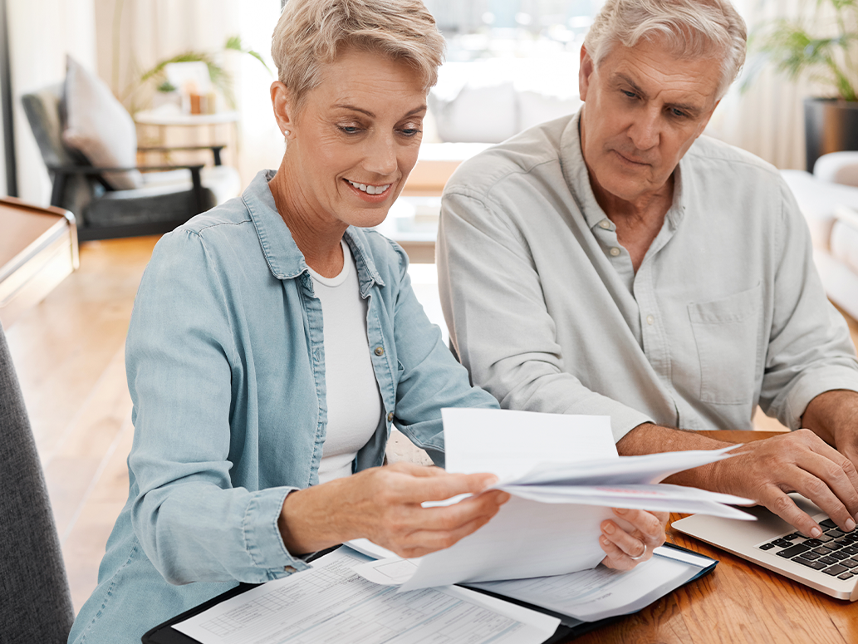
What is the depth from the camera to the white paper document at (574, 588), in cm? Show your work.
Edge pixels: (465, 584), (713, 563)
Physical size across the line of sight ≈ 22.4 cm
Size in pixels = √((713 - 465)² + (584 - 563)²) = 249 px
Focal length ≈ 940 px
Distance = focal length × physical size / size in pixels = 940 × 22.4 / 249 = 84.6 cm
